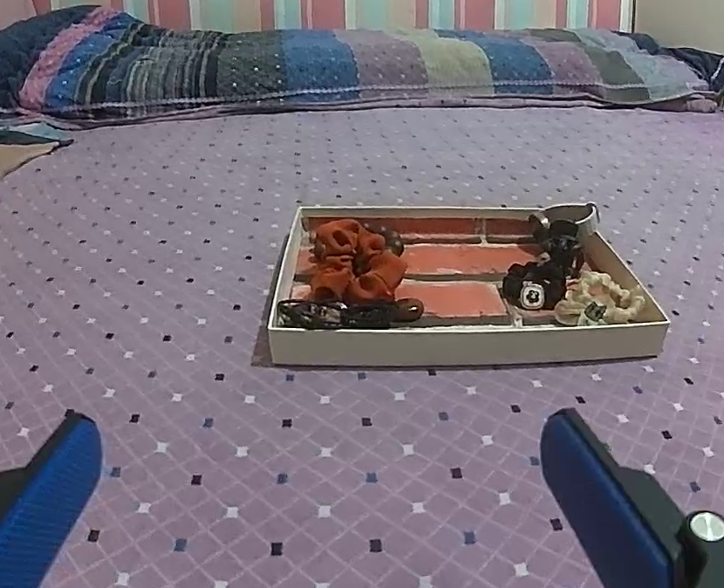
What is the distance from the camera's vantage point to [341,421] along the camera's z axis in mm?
356

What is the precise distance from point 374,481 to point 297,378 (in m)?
0.113

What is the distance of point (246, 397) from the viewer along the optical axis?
37.4 cm

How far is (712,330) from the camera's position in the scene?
44.1 centimetres

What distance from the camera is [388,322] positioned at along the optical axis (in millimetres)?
442

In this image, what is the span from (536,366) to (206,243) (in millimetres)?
381

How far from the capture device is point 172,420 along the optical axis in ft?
1.139

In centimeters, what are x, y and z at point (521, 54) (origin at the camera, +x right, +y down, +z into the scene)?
(41.1, -59.1, 121.4)

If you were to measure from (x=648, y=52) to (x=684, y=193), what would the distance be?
3.413 ft

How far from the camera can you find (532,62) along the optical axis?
1205 millimetres

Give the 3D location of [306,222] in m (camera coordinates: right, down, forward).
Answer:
(-0.062, -0.080, 0.598)

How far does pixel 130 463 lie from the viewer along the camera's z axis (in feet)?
1.015

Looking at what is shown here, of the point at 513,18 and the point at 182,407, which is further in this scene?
the point at 513,18

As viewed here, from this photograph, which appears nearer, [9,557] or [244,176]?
[9,557]

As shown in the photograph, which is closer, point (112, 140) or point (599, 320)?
point (599, 320)

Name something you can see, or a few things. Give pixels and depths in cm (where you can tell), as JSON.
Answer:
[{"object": "purple diamond-quilted bed", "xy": [317, 557], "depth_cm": 26.3}, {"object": "rust-orange fabric scrunchie", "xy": [357, 264], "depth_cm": 50.4}, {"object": "shallow white cardboard tray", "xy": [461, 352], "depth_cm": 40.1}, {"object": "black corded bracelet", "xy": [331, 312]}]

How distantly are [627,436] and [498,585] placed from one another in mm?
150

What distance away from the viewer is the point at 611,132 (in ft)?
3.385
